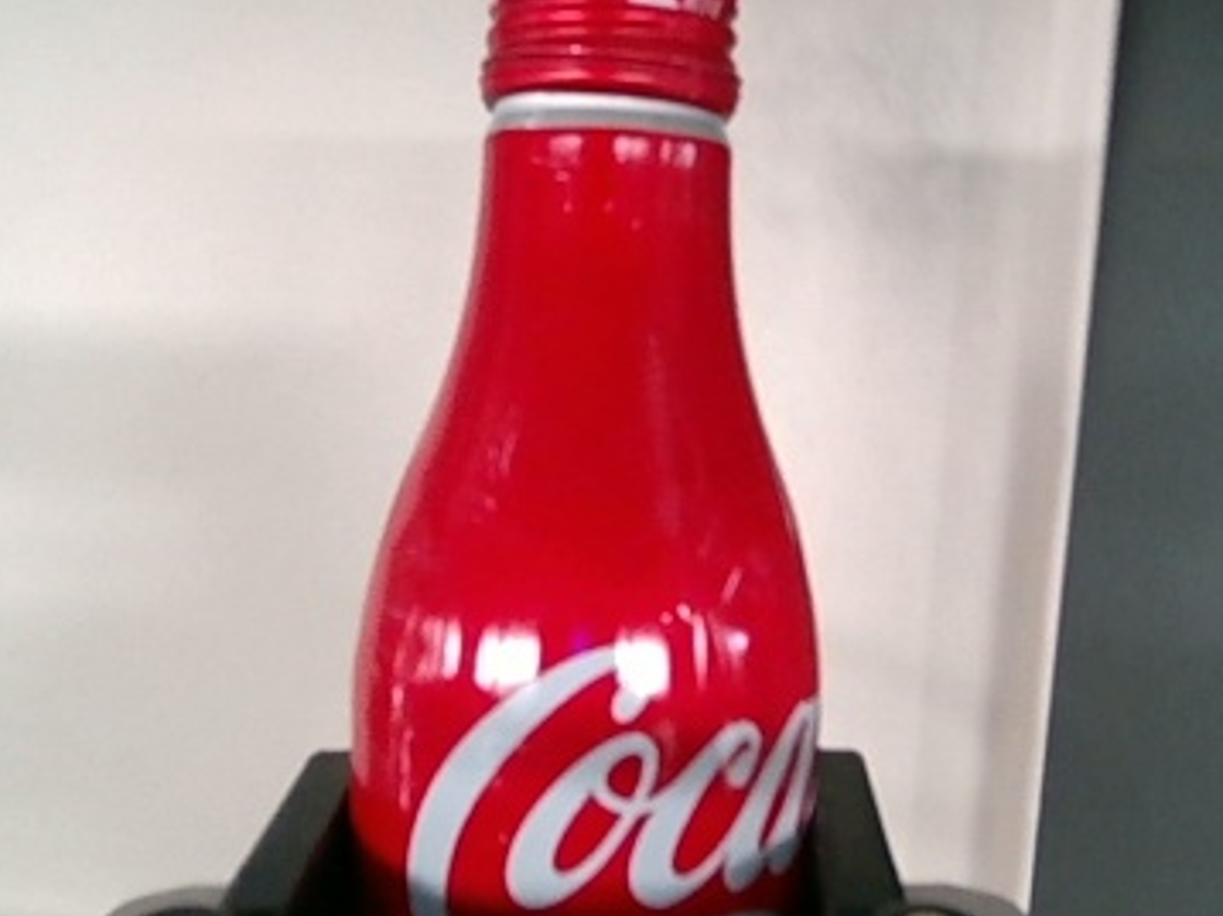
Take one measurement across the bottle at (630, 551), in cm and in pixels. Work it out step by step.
Physical size ~ 4.0 cm
Edge pixels: (380, 551), (797, 551)
Apparent size = 797 - 380 = 417 px
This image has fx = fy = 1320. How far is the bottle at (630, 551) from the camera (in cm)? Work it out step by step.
Distance from the camera = focal length * physical size / apparent size = 1320 * 4.0 / 417 = 12.7 cm
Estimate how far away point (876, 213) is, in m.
0.264
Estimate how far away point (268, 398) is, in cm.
27.9
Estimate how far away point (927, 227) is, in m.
0.264
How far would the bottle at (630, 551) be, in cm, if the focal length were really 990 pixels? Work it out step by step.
Distance from the camera = focal length * physical size / apparent size = 990 * 4.0 / 417 = 9.5 cm
